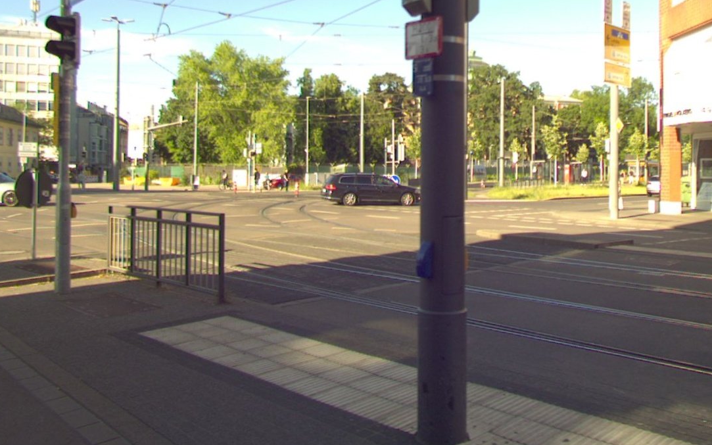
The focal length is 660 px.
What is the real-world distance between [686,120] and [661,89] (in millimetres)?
4842

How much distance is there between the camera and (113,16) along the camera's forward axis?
55200 millimetres

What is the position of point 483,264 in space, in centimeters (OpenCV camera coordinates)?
(207, 66, 1056)

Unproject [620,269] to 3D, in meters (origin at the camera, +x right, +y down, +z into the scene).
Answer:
(4.15, 0.72, 10.07)

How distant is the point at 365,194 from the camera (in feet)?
96.0

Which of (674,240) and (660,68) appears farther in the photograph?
(660,68)

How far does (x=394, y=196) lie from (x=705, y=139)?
13522mm

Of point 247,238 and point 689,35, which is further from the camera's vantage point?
point 689,35

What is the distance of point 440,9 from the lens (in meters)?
3.32

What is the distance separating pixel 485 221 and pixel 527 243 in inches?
338

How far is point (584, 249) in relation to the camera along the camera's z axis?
39.6 feet

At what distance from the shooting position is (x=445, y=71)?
3313mm

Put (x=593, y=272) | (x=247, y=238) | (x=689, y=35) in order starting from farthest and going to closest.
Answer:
1. (x=689, y=35)
2. (x=247, y=238)
3. (x=593, y=272)

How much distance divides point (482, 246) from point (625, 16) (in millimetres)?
13312

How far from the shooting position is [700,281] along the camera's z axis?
8909mm

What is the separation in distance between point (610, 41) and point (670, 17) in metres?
3.99

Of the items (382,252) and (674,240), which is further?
(674,240)

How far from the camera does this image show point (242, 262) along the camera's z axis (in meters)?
11.1

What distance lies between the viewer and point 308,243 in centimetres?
1383

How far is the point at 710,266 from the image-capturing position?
9994mm

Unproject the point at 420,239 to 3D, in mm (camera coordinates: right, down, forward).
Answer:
(1479, 367, 14785)

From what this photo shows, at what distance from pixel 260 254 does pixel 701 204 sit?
21890 mm

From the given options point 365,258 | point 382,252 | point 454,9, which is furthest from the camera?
point 382,252
